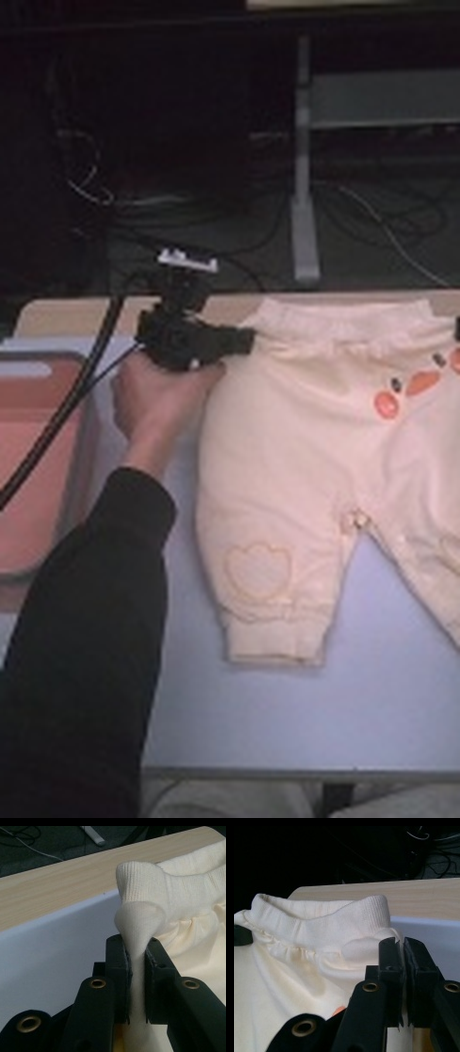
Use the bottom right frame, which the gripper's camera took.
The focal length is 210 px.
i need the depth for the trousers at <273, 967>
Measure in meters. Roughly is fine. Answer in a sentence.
From the lens, the trousers at <273, 967> is about 0.24 meters away.
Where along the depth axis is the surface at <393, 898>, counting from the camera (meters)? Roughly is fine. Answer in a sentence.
The estimated depth of the surface at <393, 898> from the camera is 0.34 meters.
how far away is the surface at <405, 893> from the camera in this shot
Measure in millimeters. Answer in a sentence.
From where the picture was taken, the surface at <405, 893> is about 333 millimeters away.
